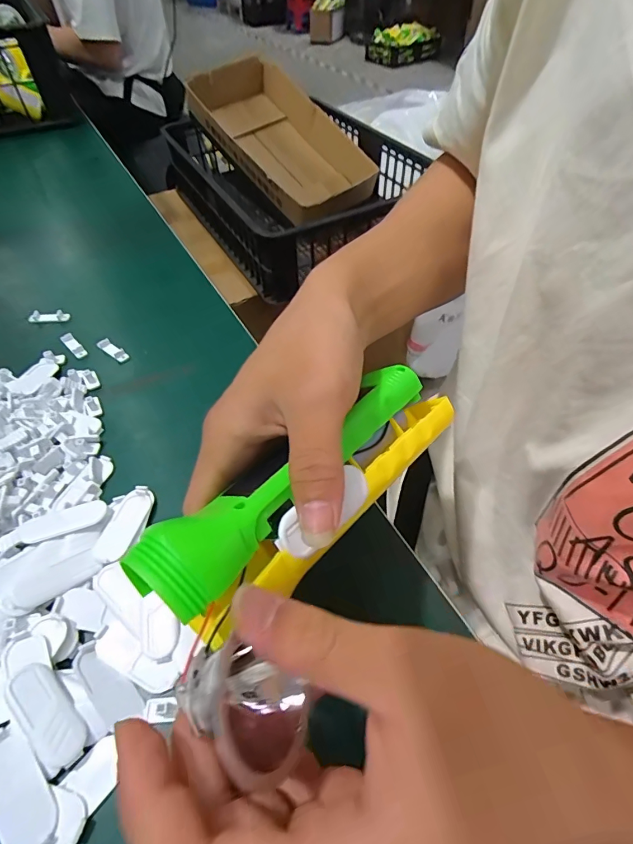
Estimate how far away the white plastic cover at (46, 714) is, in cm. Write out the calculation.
Edges: (20, 670), (73, 763)
Actual size ≈ 5.1 cm
Apparent size = √((73 − 20)² + (763 − 670)²) = 107 px
Focal length ≈ 430 px
Distance = focal length × actual size / apparent size = 430 × 5.1 / 107 = 20.5 cm
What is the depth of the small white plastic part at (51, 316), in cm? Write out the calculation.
Edges: (28, 318), (70, 316)
Actual size ≈ 4.1 cm
Apparent size = √((70 − 28)² + (318 − 316)²) = 42 px
Distance = focal length × actual size / apparent size = 430 × 4.1 / 42 = 42.0 cm
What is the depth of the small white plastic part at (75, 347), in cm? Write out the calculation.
Edges: (62, 335), (84, 358)
Actual size ≈ 2.8 cm
Apparent size = √((84 − 62)² + (358 − 335)²) = 32 px
Distance = focal length × actual size / apparent size = 430 × 2.8 / 32 = 37.6 cm
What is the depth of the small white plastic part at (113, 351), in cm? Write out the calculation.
Edges: (99, 341), (128, 361)
Actual size ≈ 3.1 cm
Apparent size = √((128 − 99)² + (361 − 341)²) = 35 px
Distance = focal length × actual size / apparent size = 430 × 3.1 / 35 = 38.1 cm
